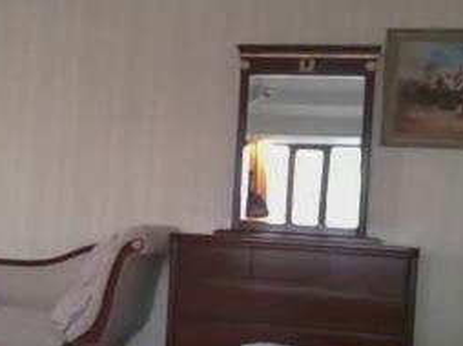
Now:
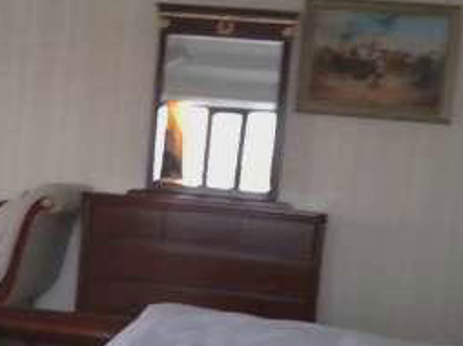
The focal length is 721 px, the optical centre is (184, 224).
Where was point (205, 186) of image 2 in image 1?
[291, 224]
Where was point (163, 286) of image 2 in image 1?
[252, 326]
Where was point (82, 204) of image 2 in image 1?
[170, 245]
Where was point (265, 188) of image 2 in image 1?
[353, 224]
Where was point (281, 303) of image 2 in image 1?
[375, 340]
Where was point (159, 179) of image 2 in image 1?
[245, 218]
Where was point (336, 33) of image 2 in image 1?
[420, 65]
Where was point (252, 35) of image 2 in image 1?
[334, 71]
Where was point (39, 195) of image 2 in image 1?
[129, 238]
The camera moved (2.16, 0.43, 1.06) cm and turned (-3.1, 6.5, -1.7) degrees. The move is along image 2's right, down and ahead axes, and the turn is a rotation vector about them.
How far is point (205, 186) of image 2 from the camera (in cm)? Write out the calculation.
In image 1: (291, 224)
Lens distortion: small
Corrected for the turn = (291, 224) rotated by (3.1, -6.5, 1.7) degrees = (209, 187)
Disparity in x = 209 - 205 = 4 px, too small to triangulate
Estimated depth ≈ 370.5 cm
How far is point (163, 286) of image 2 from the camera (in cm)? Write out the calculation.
In image 1: (252, 326)
Lens distortion: small
Corrected for the turn = (252, 326) rotated by (3.1, -6.5, 1.7) degrees = (167, 287)
Disparity in x = 167 - 163 = 4 px, too small to triangulate
Estimated depth ≈ 331.8 cm
